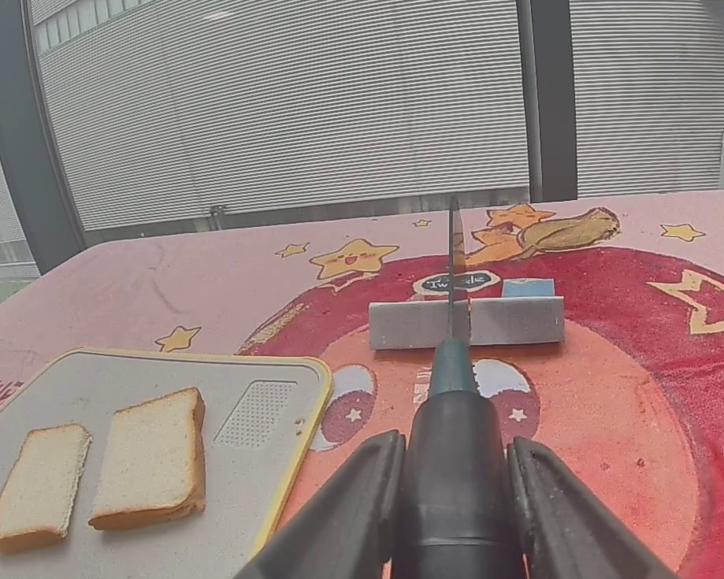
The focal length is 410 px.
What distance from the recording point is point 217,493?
0.184m

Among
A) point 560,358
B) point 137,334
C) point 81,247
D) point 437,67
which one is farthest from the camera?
point 81,247

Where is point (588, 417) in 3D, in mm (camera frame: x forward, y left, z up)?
(173, -104, -64)

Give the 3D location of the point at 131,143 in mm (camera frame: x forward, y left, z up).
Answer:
(1126, 694, 401)

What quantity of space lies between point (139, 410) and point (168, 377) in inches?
1.76

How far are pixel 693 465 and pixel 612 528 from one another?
0.127 metres

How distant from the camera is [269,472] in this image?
0.621ft

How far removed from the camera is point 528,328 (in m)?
0.221

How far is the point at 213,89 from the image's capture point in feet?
3.194

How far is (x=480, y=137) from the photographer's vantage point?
851 mm

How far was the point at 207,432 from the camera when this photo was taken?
0.221m

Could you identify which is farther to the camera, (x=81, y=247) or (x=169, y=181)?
(x=81, y=247)

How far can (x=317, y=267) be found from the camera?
0.390m

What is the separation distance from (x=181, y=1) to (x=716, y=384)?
1.239 m

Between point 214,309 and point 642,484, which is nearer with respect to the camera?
point 642,484

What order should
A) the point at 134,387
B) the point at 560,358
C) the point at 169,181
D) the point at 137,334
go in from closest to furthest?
the point at 560,358 < the point at 134,387 < the point at 137,334 < the point at 169,181

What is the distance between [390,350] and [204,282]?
236 mm

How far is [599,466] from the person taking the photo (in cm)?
14.9

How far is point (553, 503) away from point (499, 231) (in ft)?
1.137

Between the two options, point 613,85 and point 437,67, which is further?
point 437,67

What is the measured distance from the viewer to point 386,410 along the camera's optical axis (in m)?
0.214

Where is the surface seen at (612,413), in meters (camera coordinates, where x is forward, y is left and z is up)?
(0.169, -0.115, -0.063)

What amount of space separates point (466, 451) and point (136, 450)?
195mm
